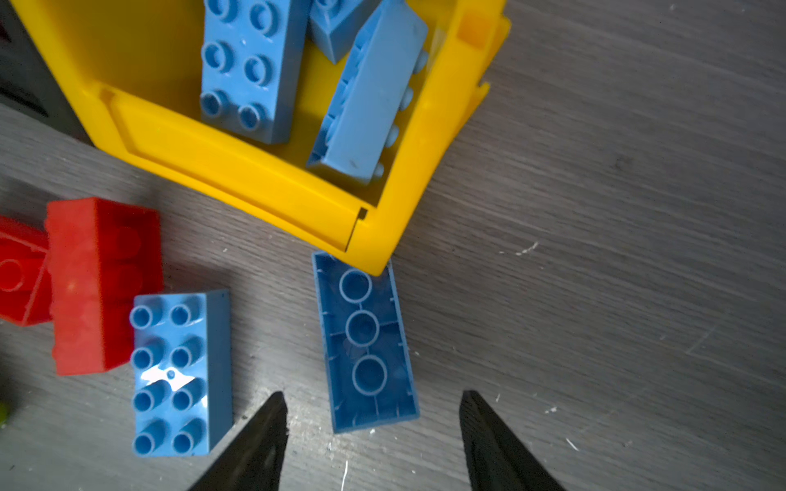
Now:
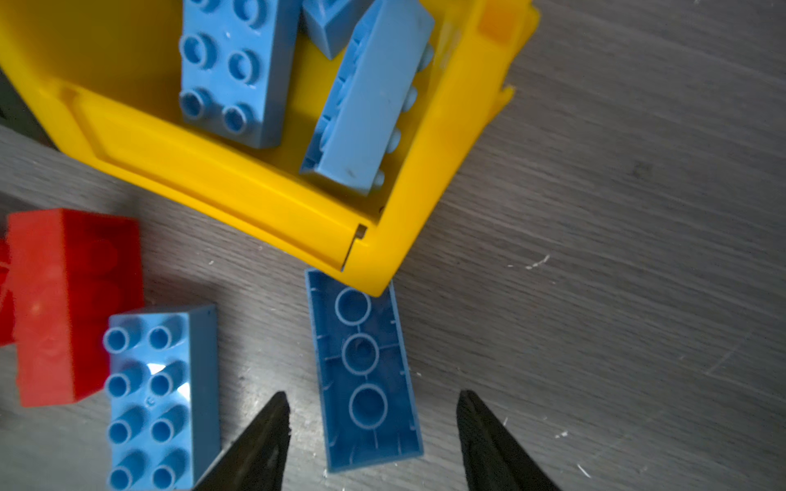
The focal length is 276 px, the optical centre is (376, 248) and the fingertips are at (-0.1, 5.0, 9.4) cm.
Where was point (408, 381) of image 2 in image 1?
[406, 353]
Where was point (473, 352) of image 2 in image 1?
[467, 333]
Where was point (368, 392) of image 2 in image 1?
[369, 362]
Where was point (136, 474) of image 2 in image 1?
[158, 440]
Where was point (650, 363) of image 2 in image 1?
[633, 342]
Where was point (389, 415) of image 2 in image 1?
[388, 382]
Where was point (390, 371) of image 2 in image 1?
[389, 345]
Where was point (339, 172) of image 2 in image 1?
[343, 163]
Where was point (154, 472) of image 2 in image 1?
[174, 437]
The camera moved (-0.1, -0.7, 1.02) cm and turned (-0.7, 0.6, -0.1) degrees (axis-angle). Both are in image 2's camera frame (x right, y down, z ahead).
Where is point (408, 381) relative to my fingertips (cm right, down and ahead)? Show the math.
Match in image 1: (406, 353)
Lens distortion: small
With the camera's turn undone = (406, 353) rotated by (0.7, -0.6, 0.1) degrees = (403, 349)
Parallax in y = 349 - 381 = -32 px
Pixels from centre = 349 - 248 = 101 px
Depth = (focal length × move down - pixels from centre × move ahead) / parallax = (276 × (-0.7) - 101 × 1.02) / (-32) = (-193.2 - 103.02) / (-32) = -296.22 / (-32) = 9.3 cm
Right of the camera ≈ 1.1 cm
Down from the camera ≈ 4.2 cm
Offset = (right, down, depth) - fingertips = (1.1, 4.2, 9.3) - (-0.1, 5.0, 9.4) = (1.2, -0.8, -0.1) cm
Between the fingers? yes
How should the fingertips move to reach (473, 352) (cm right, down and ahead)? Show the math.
Match in image 1: (467, 333)
Lens distortion: small
With the camera's turn undone = (467, 333) rotated by (0.7, -0.6, 0.1) degrees = (463, 329)
Parallax in y = 329 - 352 = -23 px
Pixels from centre = 329 - 248 = 81 px
Depth = (focal length × move down - pixels from centre × move ahead) / parallax = (276 × (-0.7) - 81 × 1.02) / (-23) = (-193.2 - 82.62) / (-23) = -275.82 / (-23) = 12.0 cm
Right of the camera ≈ 4.2 cm
Down from the camera ≈ 4.3 cm
Offset = (right, down, depth) - fingertips = (4.2, 4.3, 12.0) - (-0.1, 5.0, 9.4) = (4.3, -0.7, 2.6) cm
Between the fingers? no
